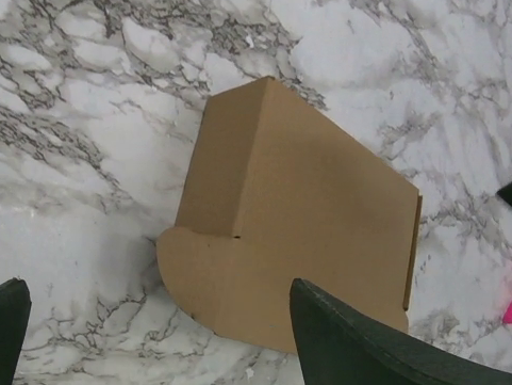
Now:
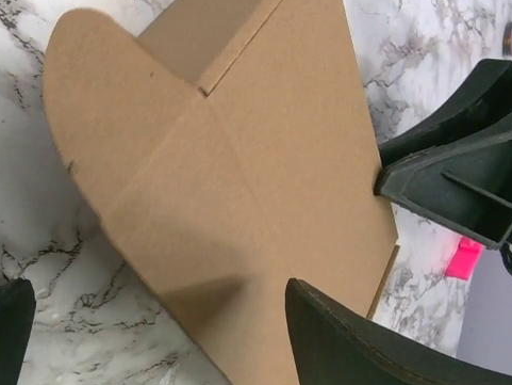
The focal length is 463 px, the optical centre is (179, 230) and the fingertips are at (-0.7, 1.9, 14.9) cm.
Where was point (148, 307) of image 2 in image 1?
[197, 342]
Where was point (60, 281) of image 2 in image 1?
[133, 321]
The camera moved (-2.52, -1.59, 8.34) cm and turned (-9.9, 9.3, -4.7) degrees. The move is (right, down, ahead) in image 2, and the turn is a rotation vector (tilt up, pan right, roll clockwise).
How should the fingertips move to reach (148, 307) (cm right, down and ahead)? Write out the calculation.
Same point in image 1: (197, 342)
Lens distortion: small
With the camera's turn undone = (197, 342) rotated by (9.9, -9.3, 4.7) degrees = (116, 258)
Parallax in y = 258 - 307 = -49 px
Pixels from centre = 258 - 230 = 28 px
Depth = (focal length × move down - pixels from centre × move ahead) / parallax = (463 × (-1.59) - 28 × 8.34) / (-49) = (-736.17 - 233.52) / (-49) = -969.69 / (-49) = 19.8 cm
Right of the camera = (x - centre x) × depth / focal length = (148 - 179) × 19.8 / 463 = -1.3 cm
Down from the camera = (y - centre y) × depth / focal length = (307 - 230) × 19.8 / 463 = 3.3 cm
From the fingertips = (right, down, depth) - fingertips = (-1.3, 3.3, 19.8) - (-0.7, 1.9, 14.9) = (-0.6, 1.4, 4.9) cm
Between the fingers? no
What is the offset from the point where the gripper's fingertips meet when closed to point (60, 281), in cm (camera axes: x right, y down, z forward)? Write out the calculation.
Same point in image 1: (133, 321)
Lens distortion: small
With the camera's turn undone = (133, 321) rotated by (9.9, -9.3, 4.7) degrees = (52, 234)
Parallax in y = 234 - 281 = -47 px
Pixels from centre = 234 - 230 = 4 px
Depth = (focal length × move down - pixels from centre × move ahead) / parallax = (463 × (-1.59) - 4 × 8.34) / (-47) = (-736.17 - 33.36) / (-47) = -769.53 / (-47) = 16.4 cm
Right of the camera = (x - centre x) × depth / focal length = (60 - 179) × 16.4 / 463 = -4.2 cm
Down from the camera = (y - centre y) × depth / focal length = (281 - 230) × 16.4 / 463 = 1.8 cm
From the fingertips = (right, down, depth) - fingertips = (-4.2, 1.8, 16.4) - (-0.7, 1.9, 14.9) = (-3.5, -0.1, 1.5) cm
Between the fingers? maybe
